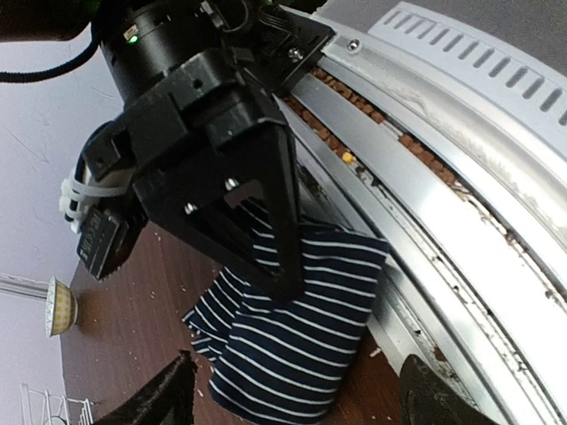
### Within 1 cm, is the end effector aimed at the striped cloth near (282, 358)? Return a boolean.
False

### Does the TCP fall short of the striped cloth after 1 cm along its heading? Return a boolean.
True

